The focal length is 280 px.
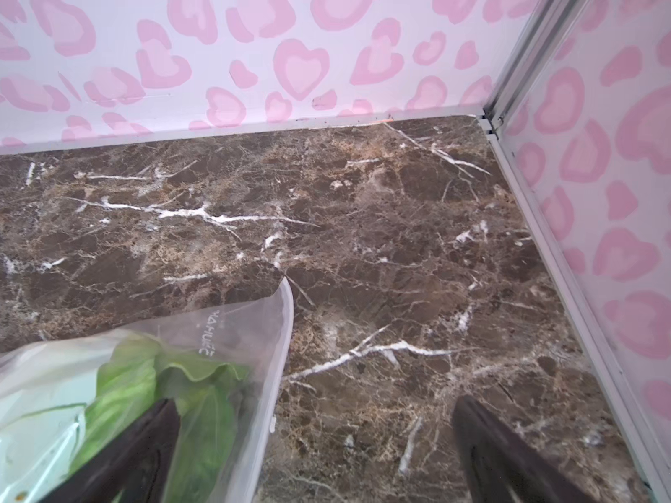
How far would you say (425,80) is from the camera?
1.352 ft

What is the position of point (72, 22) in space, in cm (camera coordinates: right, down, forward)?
(-29.5, -24.0, 29.3)

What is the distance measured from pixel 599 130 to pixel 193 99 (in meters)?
0.50

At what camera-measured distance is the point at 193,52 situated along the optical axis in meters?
0.34

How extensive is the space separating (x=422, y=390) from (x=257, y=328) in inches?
6.44

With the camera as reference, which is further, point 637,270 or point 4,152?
point 4,152

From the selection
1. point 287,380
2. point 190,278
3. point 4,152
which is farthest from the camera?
point 4,152

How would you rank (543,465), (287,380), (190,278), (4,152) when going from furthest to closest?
(4,152)
(190,278)
(287,380)
(543,465)

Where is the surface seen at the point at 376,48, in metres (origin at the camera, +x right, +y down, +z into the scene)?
(0.051, -0.242, 0.366)

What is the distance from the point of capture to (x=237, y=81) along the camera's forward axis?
374mm

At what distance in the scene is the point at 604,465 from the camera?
0.24 meters

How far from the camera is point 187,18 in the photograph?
308mm

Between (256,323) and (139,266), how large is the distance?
0.15 metres

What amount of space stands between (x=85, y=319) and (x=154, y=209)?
0.14 meters

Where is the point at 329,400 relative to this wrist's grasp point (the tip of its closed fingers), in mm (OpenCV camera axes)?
(3, 75, 160)

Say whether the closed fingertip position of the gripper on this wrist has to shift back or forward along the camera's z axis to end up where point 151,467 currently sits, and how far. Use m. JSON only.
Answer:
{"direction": "back", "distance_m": 0.017}

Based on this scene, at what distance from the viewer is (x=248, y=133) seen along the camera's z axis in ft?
1.30

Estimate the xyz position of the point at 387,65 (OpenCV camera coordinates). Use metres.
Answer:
(0.068, -0.234, 0.387)

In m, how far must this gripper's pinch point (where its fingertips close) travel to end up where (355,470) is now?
0.18

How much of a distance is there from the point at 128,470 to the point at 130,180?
38.6cm

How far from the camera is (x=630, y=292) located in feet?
1.03

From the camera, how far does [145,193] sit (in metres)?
0.34

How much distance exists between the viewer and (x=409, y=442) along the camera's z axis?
0.797ft

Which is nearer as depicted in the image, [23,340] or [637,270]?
[23,340]

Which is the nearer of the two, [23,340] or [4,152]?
[23,340]

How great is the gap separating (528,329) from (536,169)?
0.24 meters

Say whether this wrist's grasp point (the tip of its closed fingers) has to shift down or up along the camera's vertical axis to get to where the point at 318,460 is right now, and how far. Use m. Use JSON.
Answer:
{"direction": "down", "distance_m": 0.112}
